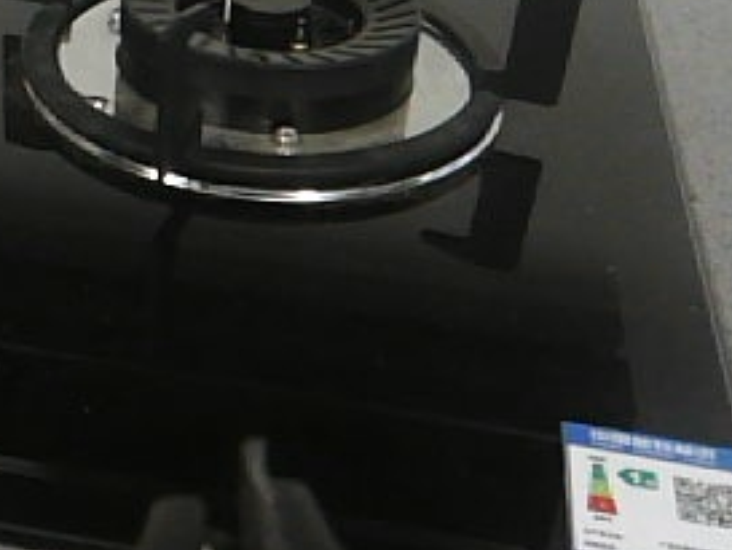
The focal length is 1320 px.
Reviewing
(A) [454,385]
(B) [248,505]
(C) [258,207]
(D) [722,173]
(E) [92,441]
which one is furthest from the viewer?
(D) [722,173]

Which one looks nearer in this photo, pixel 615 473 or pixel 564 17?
pixel 615 473

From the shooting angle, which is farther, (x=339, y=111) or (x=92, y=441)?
(x=339, y=111)

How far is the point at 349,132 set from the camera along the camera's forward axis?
0.45m

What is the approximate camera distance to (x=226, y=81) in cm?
43.4

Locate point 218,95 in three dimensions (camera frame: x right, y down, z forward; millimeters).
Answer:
(-49, -60, 436)

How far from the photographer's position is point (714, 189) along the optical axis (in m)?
0.48

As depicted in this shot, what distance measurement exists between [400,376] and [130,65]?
0.17m

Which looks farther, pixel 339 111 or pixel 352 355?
pixel 339 111

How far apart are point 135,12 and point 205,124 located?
0.158ft

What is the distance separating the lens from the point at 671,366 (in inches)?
14.95

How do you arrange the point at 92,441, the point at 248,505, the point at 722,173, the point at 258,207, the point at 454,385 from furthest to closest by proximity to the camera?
the point at 722,173 → the point at 258,207 → the point at 454,385 → the point at 92,441 → the point at 248,505

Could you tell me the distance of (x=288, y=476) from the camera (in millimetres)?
322

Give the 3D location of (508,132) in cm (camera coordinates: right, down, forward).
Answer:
(5.1, -5.1, 48.4)

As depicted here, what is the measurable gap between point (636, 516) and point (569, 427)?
32 mm

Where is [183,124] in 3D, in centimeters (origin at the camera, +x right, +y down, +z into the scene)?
(-5.9, -4.9, 42.4)

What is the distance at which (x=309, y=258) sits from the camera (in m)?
0.40

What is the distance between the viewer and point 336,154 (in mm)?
428

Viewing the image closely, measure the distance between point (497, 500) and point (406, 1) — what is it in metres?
0.23

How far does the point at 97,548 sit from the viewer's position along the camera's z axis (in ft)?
0.97

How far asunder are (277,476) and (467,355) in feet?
0.24

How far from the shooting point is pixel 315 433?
0.34 m

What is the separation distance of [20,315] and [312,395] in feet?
0.28
